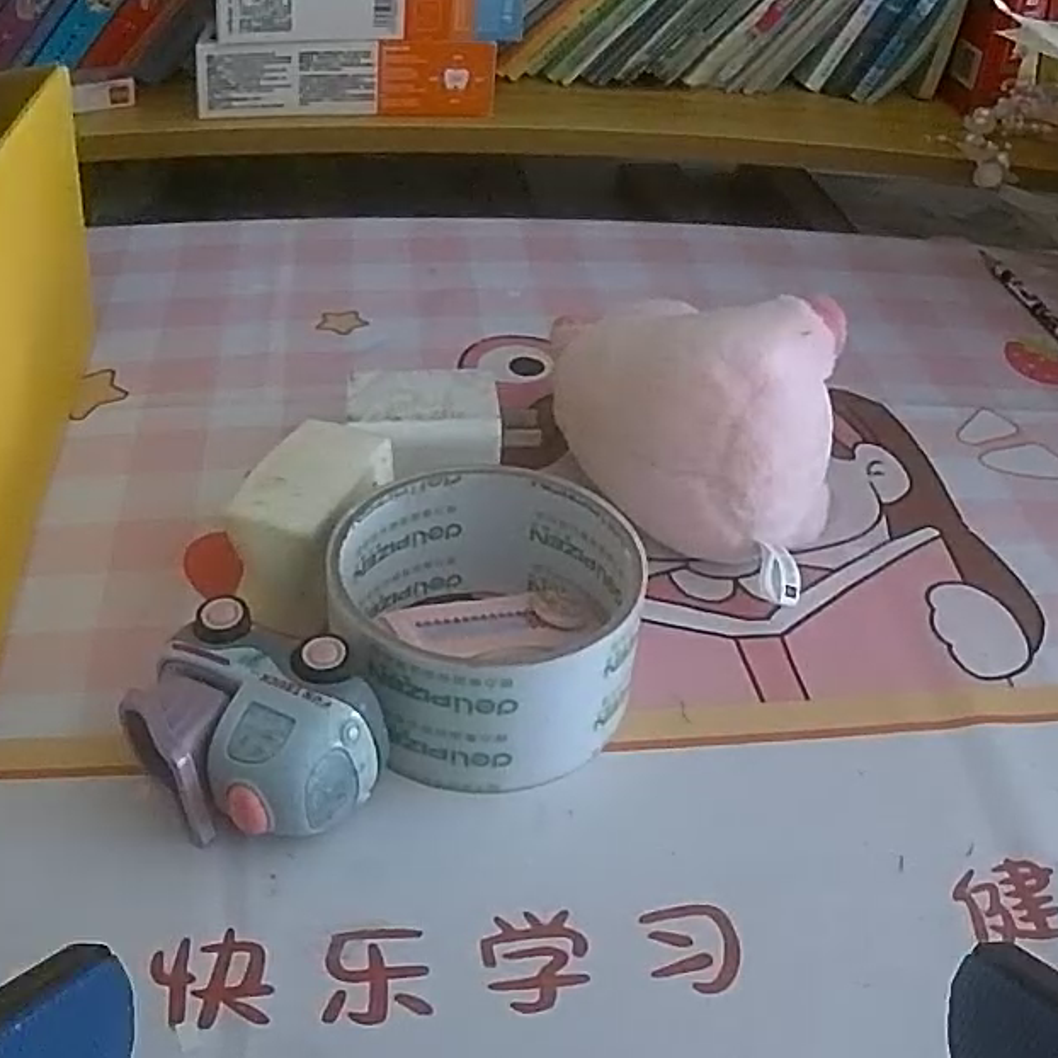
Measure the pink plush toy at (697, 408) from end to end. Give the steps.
Actual span ≈ 7.5 cm
Opposite edges: (697, 308), (697, 560)
Apparent span = 560 - 308 = 252 px
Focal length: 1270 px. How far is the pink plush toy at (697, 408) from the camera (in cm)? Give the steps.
Depth = focal length * actual span / apparent span = 1270 * 7.5 / 252 = 37.8 cm
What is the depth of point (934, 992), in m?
0.284
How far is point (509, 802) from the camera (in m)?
0.320
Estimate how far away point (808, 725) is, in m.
0.346
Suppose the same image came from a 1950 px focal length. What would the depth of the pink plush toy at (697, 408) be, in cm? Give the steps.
Depth = focal length * actual span / apparent span = 1950 * 7.5 / 252 = 58.0 cm
